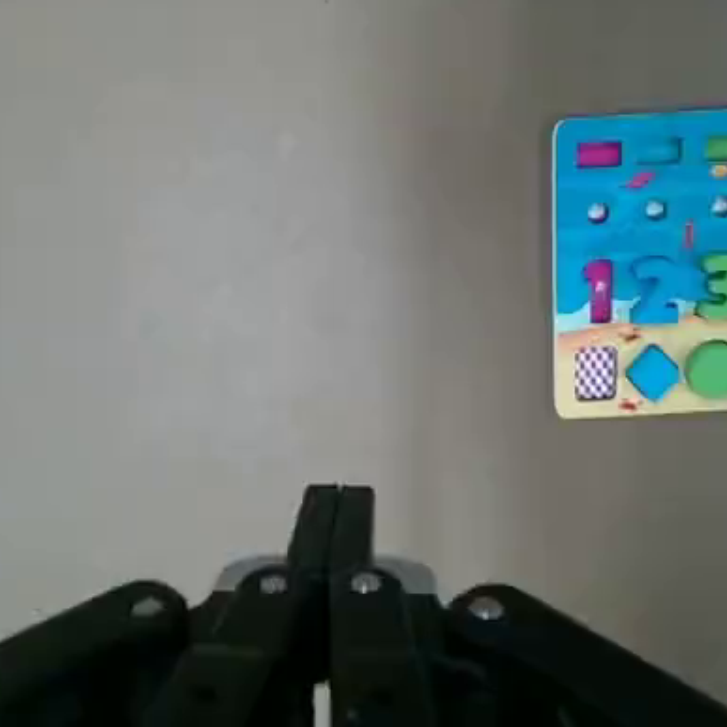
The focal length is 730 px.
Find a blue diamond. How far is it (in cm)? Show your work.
Position in the image: (654, 372)
Endpoints: (636, 356), (670, 390)
Apparent span = √((670 - 636)² + (390 - 356)²) = 48 px
True span ≈ 2.9 cm
Depth = focal length · true span / apparent span = 730 · 2.9 / 48 = 44.1 cm
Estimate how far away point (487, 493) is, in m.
0.456
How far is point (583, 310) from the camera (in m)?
0.423
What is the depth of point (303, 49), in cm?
39.2
